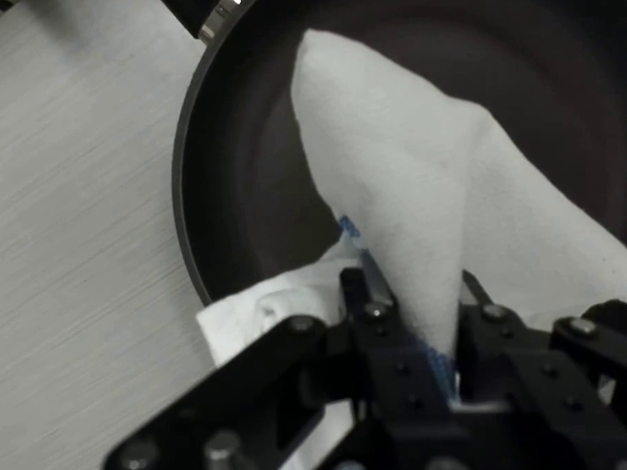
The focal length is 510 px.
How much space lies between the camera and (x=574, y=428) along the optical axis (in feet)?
0.275

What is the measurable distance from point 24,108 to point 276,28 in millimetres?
193

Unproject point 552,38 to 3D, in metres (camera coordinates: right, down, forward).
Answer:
(0.143, -0.117, 0.303)

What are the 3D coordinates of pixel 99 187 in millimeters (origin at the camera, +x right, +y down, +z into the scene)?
(-156, -35, 368)

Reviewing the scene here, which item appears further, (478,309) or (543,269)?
(543,269)

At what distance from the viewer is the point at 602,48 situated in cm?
28.8

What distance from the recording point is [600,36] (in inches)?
11.20

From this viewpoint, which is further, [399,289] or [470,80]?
[470,80]

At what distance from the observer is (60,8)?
35.3 cm

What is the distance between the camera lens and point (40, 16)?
1.162ft

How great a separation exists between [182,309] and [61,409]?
0.420 feet

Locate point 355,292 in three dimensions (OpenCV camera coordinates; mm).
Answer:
(12, 17, 147)

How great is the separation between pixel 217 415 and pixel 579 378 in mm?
69

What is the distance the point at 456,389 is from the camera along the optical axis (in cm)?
13.3

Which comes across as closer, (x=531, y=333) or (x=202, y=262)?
(x=531, y=333)

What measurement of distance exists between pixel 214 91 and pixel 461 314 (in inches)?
9.00

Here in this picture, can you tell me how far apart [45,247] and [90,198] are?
0.169ft

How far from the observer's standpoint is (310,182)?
354mm

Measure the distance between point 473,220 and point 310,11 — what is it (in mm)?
217

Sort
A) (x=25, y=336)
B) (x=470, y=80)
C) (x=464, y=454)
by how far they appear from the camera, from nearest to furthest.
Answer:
(x=464, y=454), (x=470, y=80), (x=25, y=336)

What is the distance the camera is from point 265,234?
36.0 cm

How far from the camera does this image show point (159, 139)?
0.361m

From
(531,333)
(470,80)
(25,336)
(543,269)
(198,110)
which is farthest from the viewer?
(25,336)
